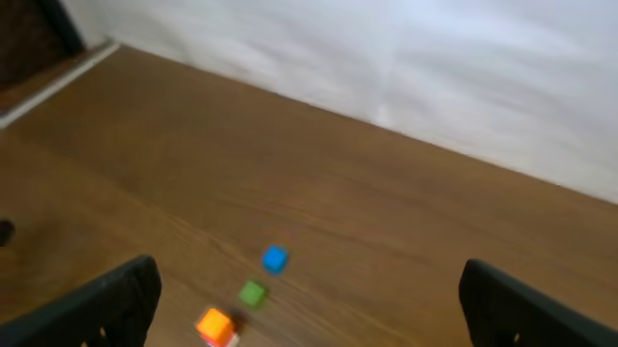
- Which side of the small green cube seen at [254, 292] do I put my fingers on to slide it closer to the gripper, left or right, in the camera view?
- Left.
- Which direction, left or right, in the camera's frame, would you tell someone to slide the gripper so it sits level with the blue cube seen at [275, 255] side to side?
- Left.
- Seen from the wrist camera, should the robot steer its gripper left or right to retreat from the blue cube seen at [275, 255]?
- Right.
